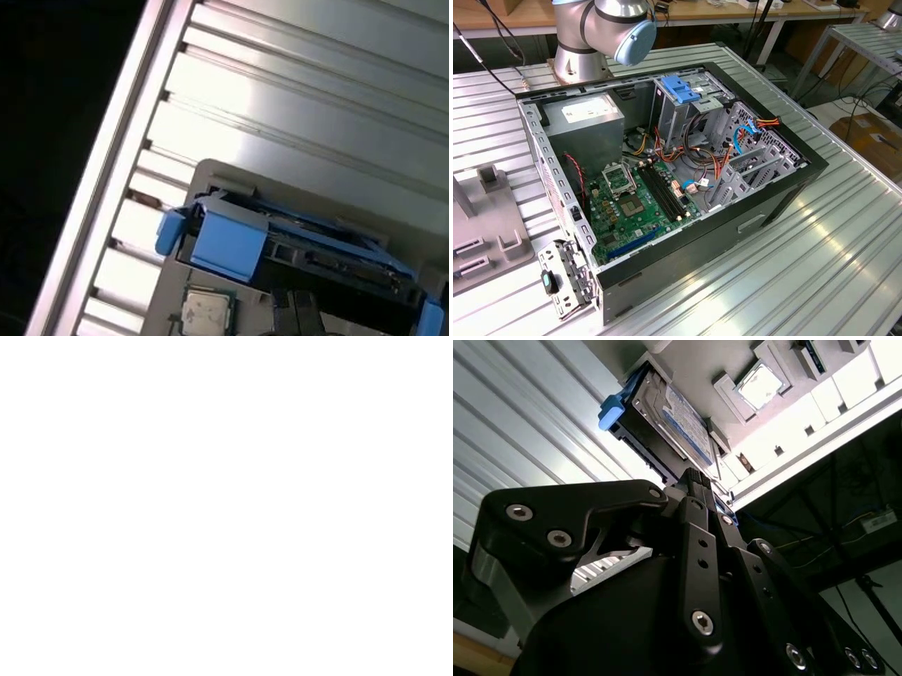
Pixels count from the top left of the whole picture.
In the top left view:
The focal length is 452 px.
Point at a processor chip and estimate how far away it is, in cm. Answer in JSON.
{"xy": [205, 314], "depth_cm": 31.7}
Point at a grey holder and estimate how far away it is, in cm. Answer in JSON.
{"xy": [210, 172], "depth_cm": 33.5}
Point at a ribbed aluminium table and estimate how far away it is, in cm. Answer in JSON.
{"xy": [411, 31], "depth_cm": 34.1}
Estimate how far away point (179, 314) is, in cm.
32.5
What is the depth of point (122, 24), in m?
1.146
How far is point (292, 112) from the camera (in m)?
0.341
